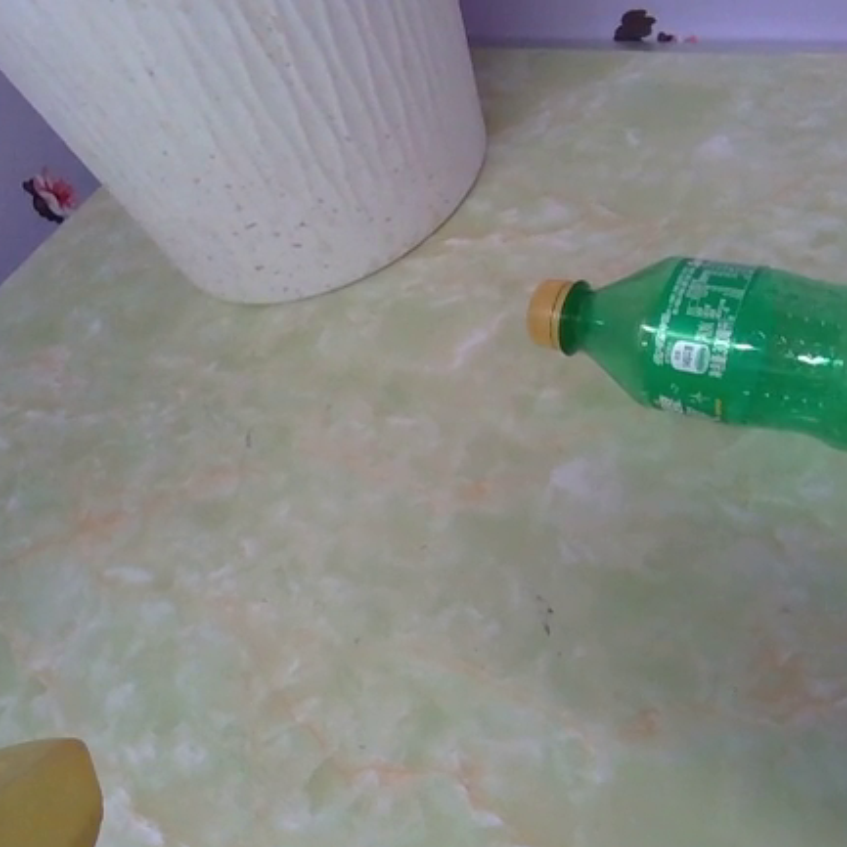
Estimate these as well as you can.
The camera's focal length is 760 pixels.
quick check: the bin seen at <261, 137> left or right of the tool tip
Left.

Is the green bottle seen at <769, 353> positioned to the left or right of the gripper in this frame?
Right.

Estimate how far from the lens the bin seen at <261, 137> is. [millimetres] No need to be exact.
353 millimeters.

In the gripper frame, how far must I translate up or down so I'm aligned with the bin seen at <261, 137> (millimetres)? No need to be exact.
Up 65 millimeters.

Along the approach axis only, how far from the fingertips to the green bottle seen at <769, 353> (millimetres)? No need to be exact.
186 millimeters.

